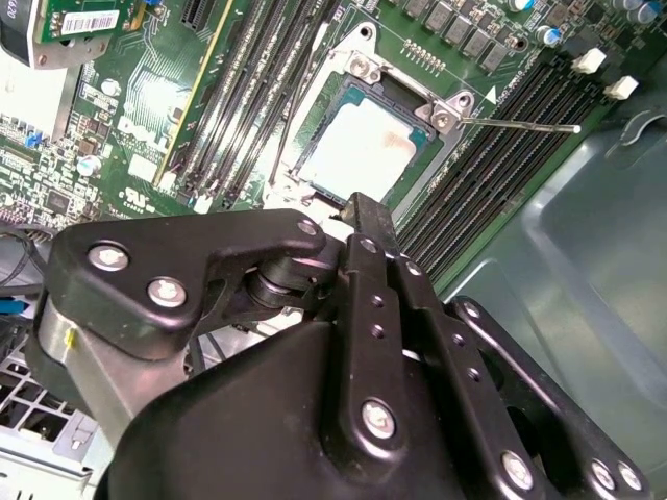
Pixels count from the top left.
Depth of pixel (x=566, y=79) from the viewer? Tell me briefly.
Around 19 cm.
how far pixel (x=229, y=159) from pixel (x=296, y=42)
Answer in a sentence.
That's roughly 7 cm.
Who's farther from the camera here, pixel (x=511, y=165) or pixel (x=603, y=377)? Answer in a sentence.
Pixel (x=511, y=165) is the more distant one.
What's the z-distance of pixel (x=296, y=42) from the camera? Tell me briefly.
19 cm or so.
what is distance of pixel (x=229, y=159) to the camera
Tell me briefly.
21 cm.
